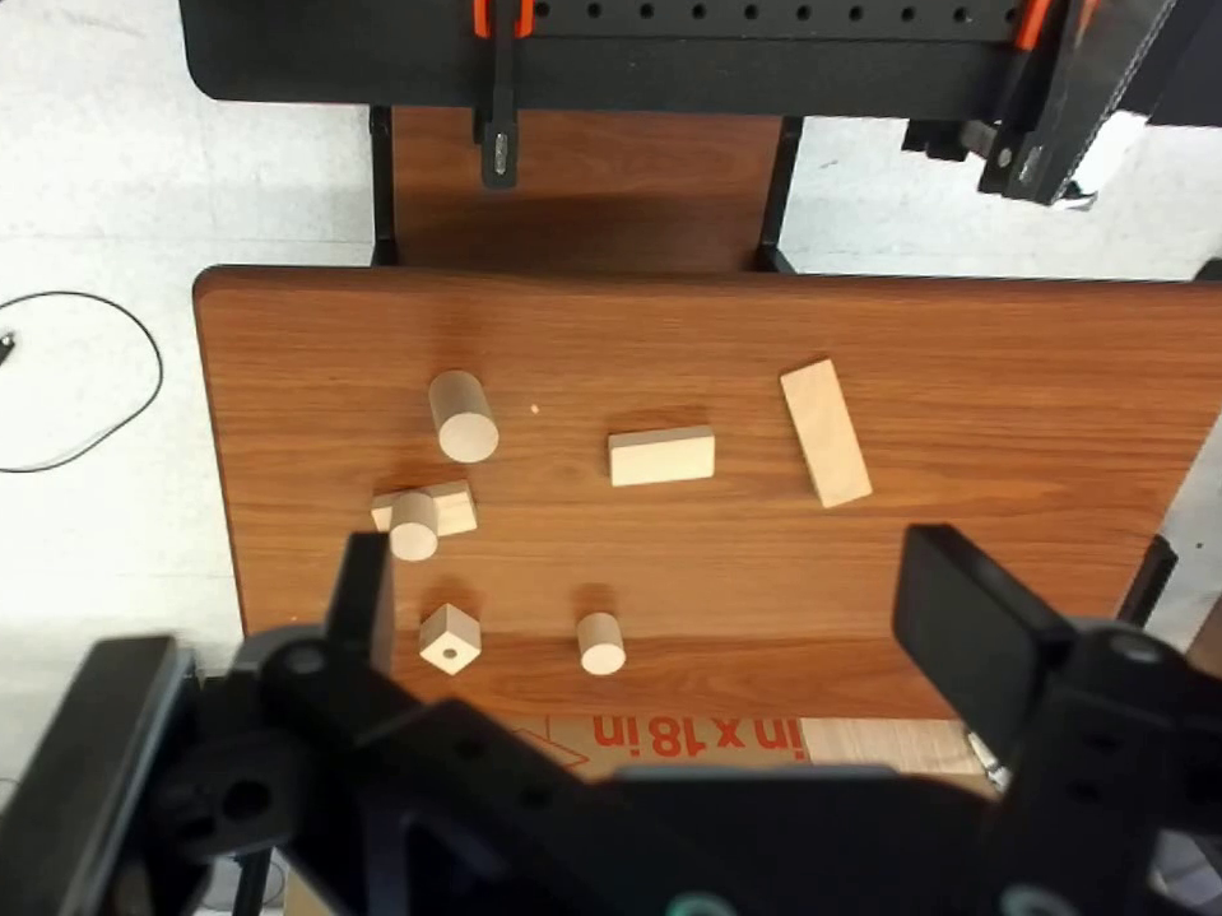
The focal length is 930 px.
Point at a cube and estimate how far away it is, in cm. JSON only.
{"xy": [451, 640], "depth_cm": 62.6}
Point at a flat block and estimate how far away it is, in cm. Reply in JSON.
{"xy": [661, 458], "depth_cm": 55.5}
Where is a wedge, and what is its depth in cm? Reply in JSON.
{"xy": [827, 432], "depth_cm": 54.6}
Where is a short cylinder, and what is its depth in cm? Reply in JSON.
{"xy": [599, 644], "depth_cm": 62.0}
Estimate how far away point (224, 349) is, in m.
0.527
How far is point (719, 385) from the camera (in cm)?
54.6
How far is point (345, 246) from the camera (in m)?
1.275
